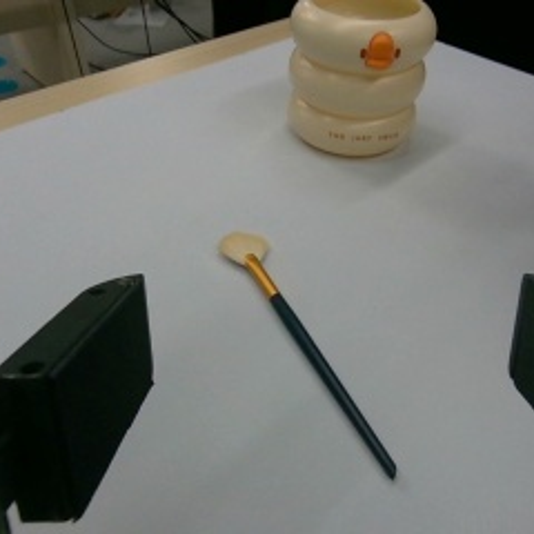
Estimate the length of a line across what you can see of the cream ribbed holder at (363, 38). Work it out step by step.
Actual size ≈ 9.6 cm
Opposite edges: (290, 77), (423, 77)
Size in the image = 423 − 290 = 133 px
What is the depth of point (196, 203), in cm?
32.6
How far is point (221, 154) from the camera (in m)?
0.370
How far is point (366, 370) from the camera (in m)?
0.240
